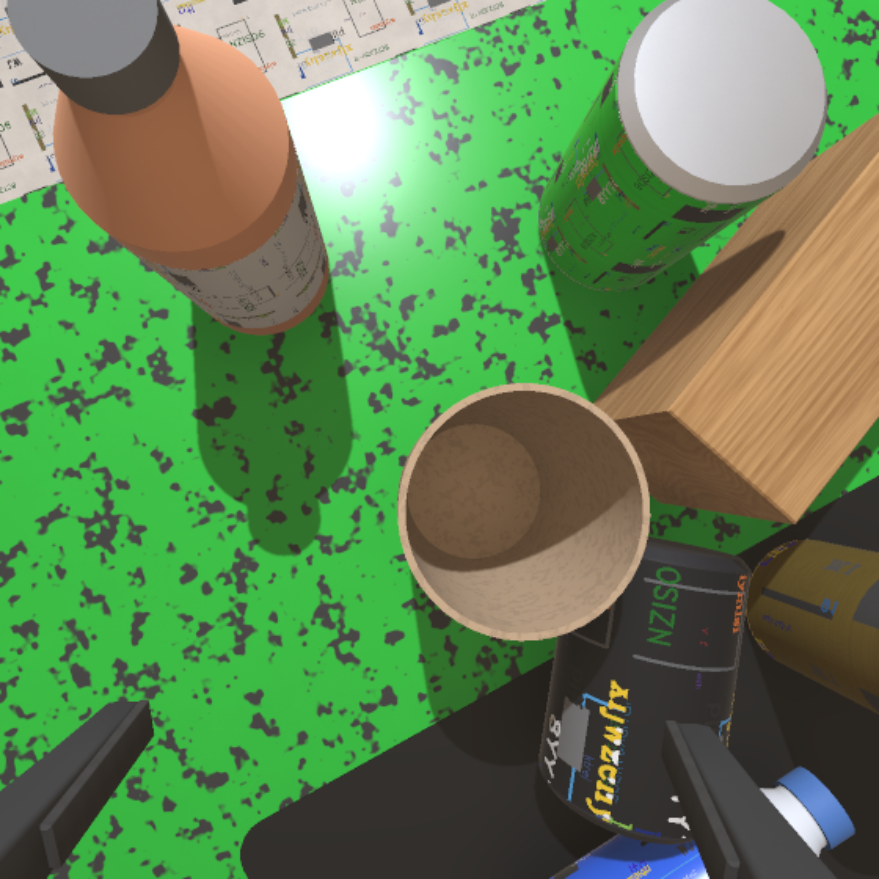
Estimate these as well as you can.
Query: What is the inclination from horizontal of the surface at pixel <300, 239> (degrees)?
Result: Approx. 90°.
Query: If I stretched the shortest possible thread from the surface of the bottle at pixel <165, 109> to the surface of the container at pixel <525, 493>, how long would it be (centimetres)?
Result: Approx. 8.0 centimeters.
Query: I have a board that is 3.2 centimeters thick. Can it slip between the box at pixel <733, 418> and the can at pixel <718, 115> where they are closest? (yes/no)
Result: No.
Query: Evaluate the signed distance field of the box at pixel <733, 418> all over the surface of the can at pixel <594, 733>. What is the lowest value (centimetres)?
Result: Approx. 1.8 centimeters.
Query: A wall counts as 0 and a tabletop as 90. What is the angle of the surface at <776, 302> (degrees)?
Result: Approx. 90°.
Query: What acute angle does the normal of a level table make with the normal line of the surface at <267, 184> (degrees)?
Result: Approx. 58°.
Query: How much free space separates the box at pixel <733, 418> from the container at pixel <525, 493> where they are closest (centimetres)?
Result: Approx. 2.1 centimeters.
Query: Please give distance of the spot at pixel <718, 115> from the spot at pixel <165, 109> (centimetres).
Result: Approx. 16.7 centimeters.
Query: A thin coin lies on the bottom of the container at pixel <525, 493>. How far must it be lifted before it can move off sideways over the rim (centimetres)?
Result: Approx. 11.0 centimeters.
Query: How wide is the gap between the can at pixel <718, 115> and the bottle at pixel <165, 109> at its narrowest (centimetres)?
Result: Approx. 10.7 centimeters.
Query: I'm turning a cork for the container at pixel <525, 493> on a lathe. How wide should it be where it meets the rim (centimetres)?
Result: Approx. 7.4 centimeters.
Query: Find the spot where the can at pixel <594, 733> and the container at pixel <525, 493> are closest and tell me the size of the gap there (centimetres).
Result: Approx. 0.7 centimeters.
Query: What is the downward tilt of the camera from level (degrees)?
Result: Approx. 85°.
